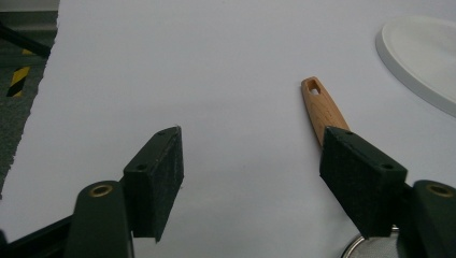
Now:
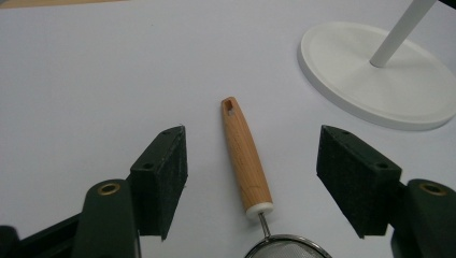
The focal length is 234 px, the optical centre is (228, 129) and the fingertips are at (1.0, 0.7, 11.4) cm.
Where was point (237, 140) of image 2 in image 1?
[329, 119]
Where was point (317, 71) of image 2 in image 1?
[403, 63]
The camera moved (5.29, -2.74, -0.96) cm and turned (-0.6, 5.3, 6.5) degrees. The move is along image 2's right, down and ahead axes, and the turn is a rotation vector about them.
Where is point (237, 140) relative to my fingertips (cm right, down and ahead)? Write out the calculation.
Same point in image 1: (329, 119)
Lens distortion: small
With the camera's turn undone = (329, 119) rotated by (0.6, -5.3, -6.5) degrees = (303, 107)
Parallax in x = 303 - 237 = 66 px
Pixels from centre = 303 - 228 = 75 px
Depth = (focal length × move right - pixels from centre × move ahead) / parallax = (234 × 5.29 - 75 × (-0.96)) / 66 = (1237.86 - (-72)) / 66 = 1309.86 / 66 = 19.8 cm
Right of the camera = (x - centre x) × depth / focal length = (237 - 228) × 19.8 / 234 = 0.8 cm
Down from the camera = (y - centre y) × depth / focal length = (140 - 129) × 19.8 / 234 = 0.9 cm
Offset = (right, down, depth) - fingertips = (0.8, 0.9, 19.8) - (1.0, 0.7, 11.4) = (-0.2, 0.2, 8.4) cm
Between the fingers? no
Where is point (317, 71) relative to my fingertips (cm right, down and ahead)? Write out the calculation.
Same point in image 1: (403, 63)
Lens distortion: small
With the camera's turn undone = (403, 63) rotated by (0.6, -5.3, -6.5) degrees = (364, 47)
Parallax in x = 364 - 317 = 47 px
Pixels from centre = 364 - 228 = 136 px
Depth = (focal length × move right - pixels from centre × move ahead) / parallax = (234 × 5.29 - 136 × (-0.96)) / 47 = (1237.86 - (-130.56)) / 47 = 1368.42 / 47 = 29.1 cm
Right of the camera = (x - centre x) × depth / focal length = (317 - 228) × 29.1 / 234 = 11.1 cm
Down from the camera = (y - centre y) × depth / focal length = (71 - 129) × 29.1 / 234 = -7.2 cm
Offset = (right, down, depth) - fingertips = (11.1, -7.2, 29.1) - (1.0, 0.7, 11.4) = (10.1, -7.9, 17.7) cm
Between the fingers? no
